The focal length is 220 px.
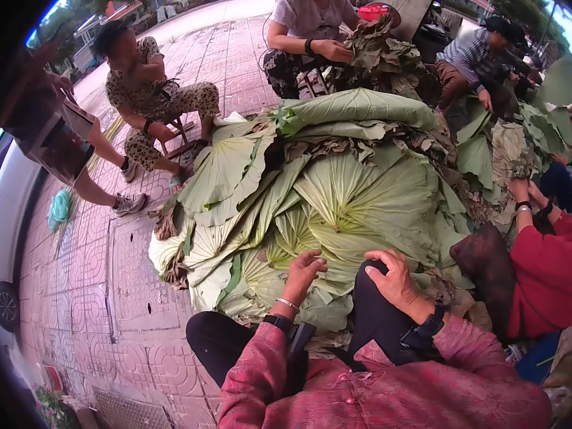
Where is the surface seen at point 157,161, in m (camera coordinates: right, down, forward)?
(-0.650, -0.263, 0.942)

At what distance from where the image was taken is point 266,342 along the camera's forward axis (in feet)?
1.126

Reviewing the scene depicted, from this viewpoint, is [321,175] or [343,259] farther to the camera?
[321,175]

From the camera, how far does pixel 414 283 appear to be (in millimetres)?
496

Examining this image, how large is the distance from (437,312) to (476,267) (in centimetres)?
36.6

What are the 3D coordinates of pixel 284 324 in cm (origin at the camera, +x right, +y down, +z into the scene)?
(-0.8, 20.4, 37.5)

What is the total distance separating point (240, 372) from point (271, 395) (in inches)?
2.74

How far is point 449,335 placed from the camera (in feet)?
0.855

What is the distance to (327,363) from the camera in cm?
40.0

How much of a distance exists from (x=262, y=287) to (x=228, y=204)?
31.2 centimetres

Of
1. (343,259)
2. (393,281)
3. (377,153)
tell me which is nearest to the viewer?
(393,281)

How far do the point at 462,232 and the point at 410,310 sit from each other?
82.4 cm

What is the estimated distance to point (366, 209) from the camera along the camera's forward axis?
0.598 meters

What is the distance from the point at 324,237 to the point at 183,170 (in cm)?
91.3

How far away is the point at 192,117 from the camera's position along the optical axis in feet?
4.520

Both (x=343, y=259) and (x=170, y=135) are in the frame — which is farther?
(x=170, y=135)

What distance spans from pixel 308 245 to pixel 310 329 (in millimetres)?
316

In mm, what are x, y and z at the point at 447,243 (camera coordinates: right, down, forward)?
(615, 108, 672)

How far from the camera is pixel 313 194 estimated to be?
26.35 inches

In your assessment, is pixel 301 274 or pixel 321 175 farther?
pixel 321 175

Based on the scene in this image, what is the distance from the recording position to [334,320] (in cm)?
64.7

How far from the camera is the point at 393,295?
1.098ft

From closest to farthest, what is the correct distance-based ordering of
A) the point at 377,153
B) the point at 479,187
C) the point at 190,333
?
1. the point at 190,333
2. the point at 377,153
3. the point at 479,187
